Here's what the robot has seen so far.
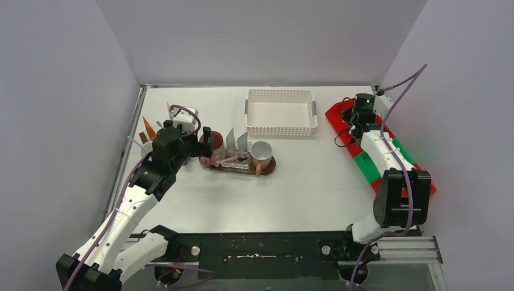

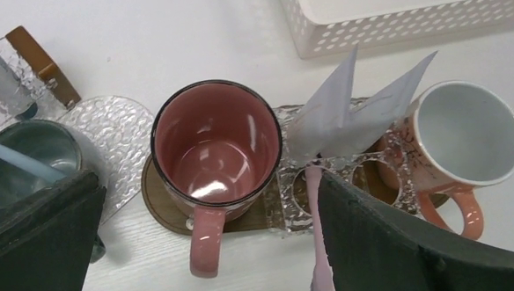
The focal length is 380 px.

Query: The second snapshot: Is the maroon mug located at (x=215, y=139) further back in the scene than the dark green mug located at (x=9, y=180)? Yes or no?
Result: yes
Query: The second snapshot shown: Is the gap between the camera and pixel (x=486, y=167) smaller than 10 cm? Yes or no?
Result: no
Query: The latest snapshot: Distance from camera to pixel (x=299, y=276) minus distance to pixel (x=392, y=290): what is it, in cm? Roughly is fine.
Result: 28
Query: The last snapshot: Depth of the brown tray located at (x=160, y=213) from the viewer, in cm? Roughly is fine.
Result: 34
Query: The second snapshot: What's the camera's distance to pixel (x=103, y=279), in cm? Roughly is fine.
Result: 34
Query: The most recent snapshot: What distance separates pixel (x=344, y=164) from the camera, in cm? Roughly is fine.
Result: 30
